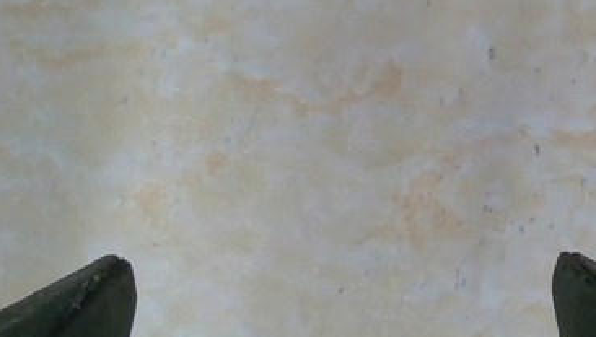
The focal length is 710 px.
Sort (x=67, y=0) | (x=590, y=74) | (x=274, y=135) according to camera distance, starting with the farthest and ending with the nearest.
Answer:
(x=67, y=0), (x=274, y=135), (x=590, y=74)

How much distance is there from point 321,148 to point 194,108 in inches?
3.25

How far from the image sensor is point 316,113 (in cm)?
40.1

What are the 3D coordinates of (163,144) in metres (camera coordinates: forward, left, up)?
(0.432, 0.079, 0.015)

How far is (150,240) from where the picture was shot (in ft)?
1.428

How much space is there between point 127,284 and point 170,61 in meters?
0.298

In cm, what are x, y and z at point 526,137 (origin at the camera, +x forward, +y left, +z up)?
(36.3, -12.1, 1.6)

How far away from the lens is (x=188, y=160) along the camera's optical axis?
1.401 ft

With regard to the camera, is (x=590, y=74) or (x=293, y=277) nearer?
(x=590, y=74)

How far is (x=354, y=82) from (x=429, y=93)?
0.140 ft

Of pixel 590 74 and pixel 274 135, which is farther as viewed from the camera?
pixel 274 135

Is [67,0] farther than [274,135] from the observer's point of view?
Yes

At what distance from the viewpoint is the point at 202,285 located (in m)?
0.424

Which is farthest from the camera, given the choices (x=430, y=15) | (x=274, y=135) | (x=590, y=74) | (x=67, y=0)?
(x=67, y=0)

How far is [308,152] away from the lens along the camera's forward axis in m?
0.402

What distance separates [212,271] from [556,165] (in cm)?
20.5

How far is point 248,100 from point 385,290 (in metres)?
0.135

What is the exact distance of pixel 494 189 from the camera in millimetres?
368

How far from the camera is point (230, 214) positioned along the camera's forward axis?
41.8cm

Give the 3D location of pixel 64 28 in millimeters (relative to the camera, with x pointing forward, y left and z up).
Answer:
(455, 145, 88)

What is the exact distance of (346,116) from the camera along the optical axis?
1.297 feet

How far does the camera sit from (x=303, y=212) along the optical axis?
403mm
